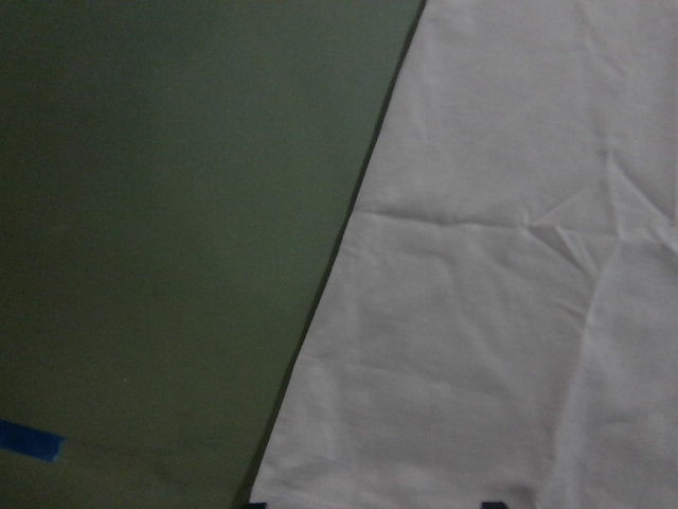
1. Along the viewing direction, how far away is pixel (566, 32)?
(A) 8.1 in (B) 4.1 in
(A)
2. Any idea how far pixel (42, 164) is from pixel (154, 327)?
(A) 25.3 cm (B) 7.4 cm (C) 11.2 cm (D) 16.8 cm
(B)
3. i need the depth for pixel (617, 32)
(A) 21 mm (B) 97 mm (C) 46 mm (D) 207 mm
(D)
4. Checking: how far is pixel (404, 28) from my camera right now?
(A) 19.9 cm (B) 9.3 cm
(A)
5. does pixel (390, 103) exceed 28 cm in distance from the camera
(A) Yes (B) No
(B)
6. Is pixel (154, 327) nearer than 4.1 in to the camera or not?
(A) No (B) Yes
(A)
